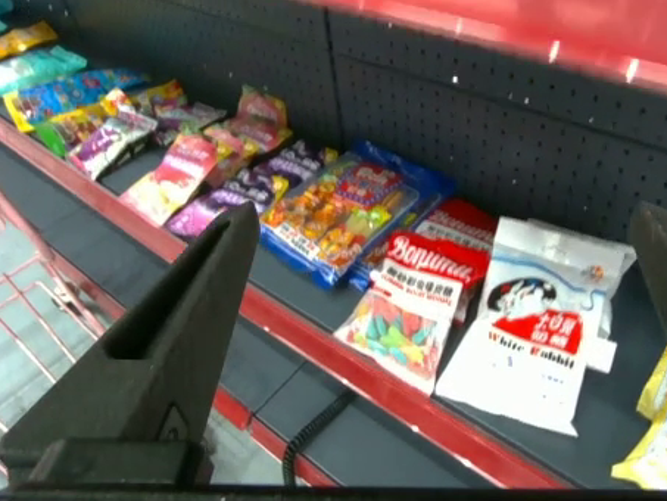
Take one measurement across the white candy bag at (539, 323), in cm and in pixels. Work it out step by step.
Physical size ≈ 21.7 cm
Edges: (509, 415), (570, 232)
Size in the image = √((570 − 509)² + (415 − 232)²) = 193 px
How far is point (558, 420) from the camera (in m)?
0.469
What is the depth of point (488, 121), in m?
0.623
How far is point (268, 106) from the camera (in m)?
0.867
